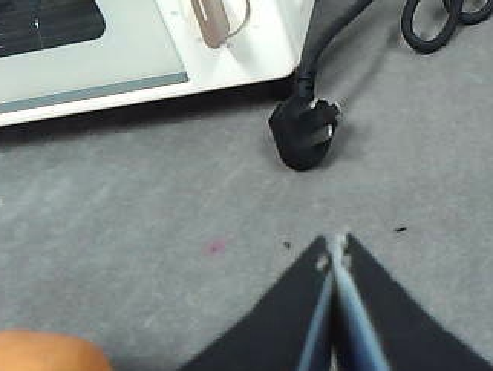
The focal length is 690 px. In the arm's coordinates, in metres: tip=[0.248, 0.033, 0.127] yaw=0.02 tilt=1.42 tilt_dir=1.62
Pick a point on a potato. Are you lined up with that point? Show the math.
Potato: at (14, 361)
Spot straight below the gripper: below the image
Offset right in the image: about -0.117 m
Offset up in the image: about 0.049 m
Image right, in the arm's axes = (cos(yaw), sin(yaw)) = (cos(0.02), sin(0.02)) = (1.000, 0.020)
Image up, in the arm's axes = (-sin(yaw), cos(yaw)) = (-0.020, 1.000)
Move = offset right * image right + offset up * image up = -0.117 * (1.000, 0.020) + 0.049 * (-0.020, 1.000) = (-0.118, 0.047) m
Goal = tip + move = (0.248, 0.033) + (-0.118, 0.047) = (0.130, 0.080) m
Distance to move = sqrt((-0.118)^2 + 0.047^2) = 0.127 m
Lined up (within 0.02 m)? 0.127 >= 0.02, so no
